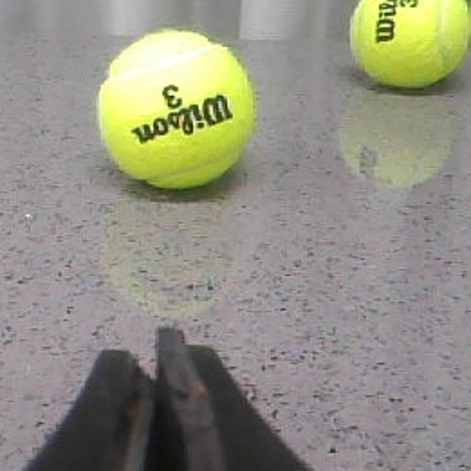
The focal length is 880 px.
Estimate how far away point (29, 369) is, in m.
0.269
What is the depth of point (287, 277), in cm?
32.3
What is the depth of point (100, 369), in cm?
11.6
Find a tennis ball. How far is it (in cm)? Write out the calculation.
Pixel: (175, 96)
Edge pixels: (175, 31), (175, 188)
Span in pixels = 188 - 31 = 157 px
Physical span: about 6.6 cm
Depth = focal length * physical span / span in pixels = 880 * 6.6 / 157 = 37.0 cm
